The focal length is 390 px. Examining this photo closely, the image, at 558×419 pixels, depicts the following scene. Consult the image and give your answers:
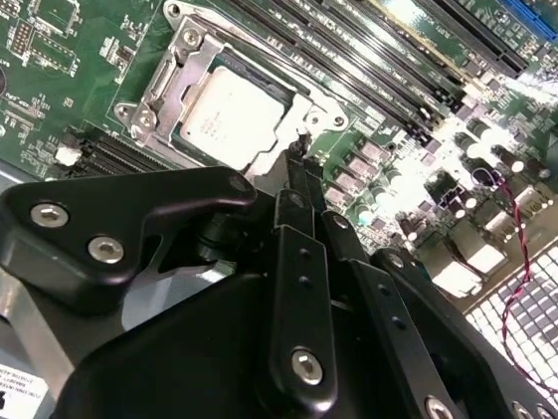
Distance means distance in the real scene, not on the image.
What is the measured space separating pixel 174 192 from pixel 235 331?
38 millimetres

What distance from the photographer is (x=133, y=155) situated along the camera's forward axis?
0.20 m

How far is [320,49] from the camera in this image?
18.0 cm

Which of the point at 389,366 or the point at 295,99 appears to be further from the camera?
the point at 295,99

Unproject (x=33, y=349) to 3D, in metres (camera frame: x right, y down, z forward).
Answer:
(-0.044, 0.025, 0.069)

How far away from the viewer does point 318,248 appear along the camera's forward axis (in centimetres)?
9.9

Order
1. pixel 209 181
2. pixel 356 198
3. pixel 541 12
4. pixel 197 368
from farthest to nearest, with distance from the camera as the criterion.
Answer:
pixel 356 198 > pixel 541 12 > pixel 209 181 > pixel 197 368

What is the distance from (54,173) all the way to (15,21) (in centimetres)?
7.2

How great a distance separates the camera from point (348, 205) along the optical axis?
0.23 m

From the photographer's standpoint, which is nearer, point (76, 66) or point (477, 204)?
point (76, 66)

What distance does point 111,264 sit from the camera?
0.224ft

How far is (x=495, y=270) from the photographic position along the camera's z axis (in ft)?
0.71

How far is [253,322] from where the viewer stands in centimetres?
7.7

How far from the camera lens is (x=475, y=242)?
0.705ft

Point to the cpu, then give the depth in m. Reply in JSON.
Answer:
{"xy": [230, 119], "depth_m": 0.191}

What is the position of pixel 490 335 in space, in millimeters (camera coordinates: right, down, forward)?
(108, 64, 204)

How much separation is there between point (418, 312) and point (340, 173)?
114 mm

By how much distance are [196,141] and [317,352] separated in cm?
14.9
